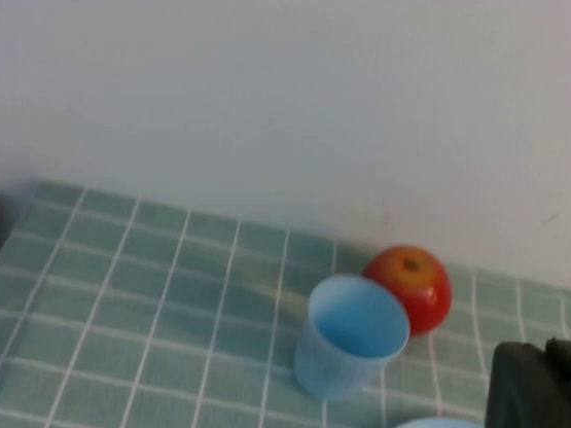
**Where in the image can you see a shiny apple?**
column 412, row 285

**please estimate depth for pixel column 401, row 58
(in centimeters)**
around 47.8 centimetres

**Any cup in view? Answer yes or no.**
yes

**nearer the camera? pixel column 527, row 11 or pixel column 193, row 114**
pixel column 527, row 11

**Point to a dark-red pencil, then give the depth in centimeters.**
I can't answer that: there isn't a dark-red pencil in the photo.

